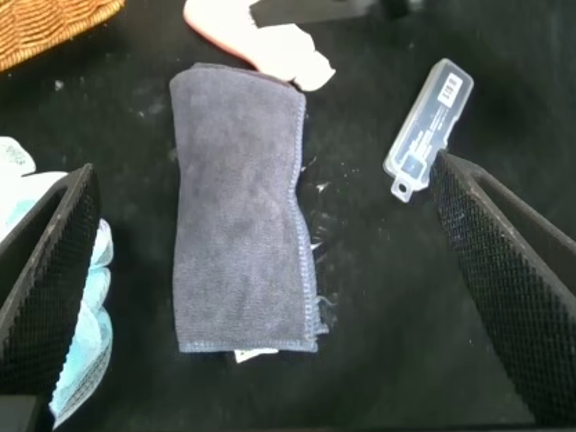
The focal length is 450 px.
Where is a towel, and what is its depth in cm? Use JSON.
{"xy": [238, 204], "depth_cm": 27.3}
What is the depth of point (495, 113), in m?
0.394
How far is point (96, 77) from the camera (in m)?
0.304
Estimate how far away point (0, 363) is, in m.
0.070
